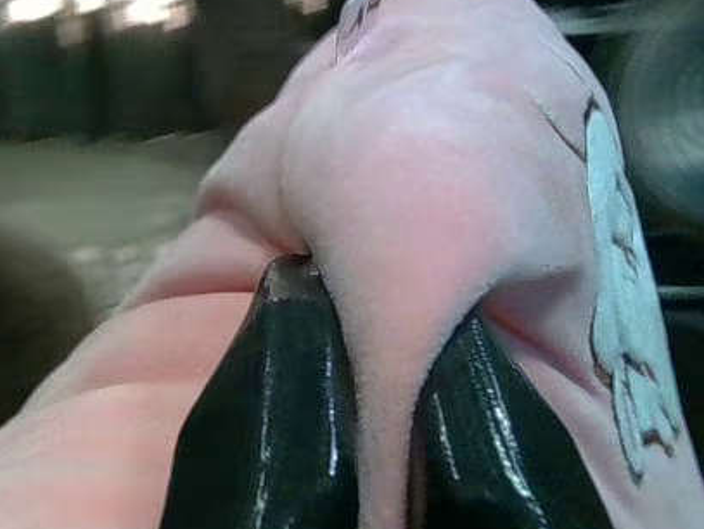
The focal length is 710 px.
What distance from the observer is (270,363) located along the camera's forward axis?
2.50 inches

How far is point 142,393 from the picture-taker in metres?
0.102

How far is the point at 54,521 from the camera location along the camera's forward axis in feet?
0.269

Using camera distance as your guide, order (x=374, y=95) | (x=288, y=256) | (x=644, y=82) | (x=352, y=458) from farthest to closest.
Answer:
1. (x=644, y=82)
2. (x=374, y=95)
3. (x=288, y=256)
4. (x=352, y=458)

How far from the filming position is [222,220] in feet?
0.451

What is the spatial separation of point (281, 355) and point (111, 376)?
65 millimetres

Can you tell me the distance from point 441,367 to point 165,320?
0.070 m

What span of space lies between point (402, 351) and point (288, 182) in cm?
3.7

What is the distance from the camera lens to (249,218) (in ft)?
0.420

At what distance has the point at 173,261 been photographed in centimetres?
13.9

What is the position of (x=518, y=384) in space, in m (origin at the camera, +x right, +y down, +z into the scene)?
(0.015, 0.011, 0.067)

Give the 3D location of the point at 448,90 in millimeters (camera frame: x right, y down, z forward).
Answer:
(14, -26, 105)

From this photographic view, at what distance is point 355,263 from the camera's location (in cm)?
7.3

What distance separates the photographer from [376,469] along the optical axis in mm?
65

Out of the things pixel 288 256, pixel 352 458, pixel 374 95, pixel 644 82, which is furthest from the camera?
pixel 644 82

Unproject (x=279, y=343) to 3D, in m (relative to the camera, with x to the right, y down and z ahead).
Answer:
(-0.007, 0.007, 0.065)

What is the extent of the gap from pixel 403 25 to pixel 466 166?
0.269ft

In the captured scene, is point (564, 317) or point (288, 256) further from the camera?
point (564, 317)

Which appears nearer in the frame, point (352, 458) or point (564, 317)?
point (352, 458)

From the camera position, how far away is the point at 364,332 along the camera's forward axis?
2.67 inches

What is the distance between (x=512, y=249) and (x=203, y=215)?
3.43 inches

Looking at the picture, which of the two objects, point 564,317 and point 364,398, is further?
point 564,317
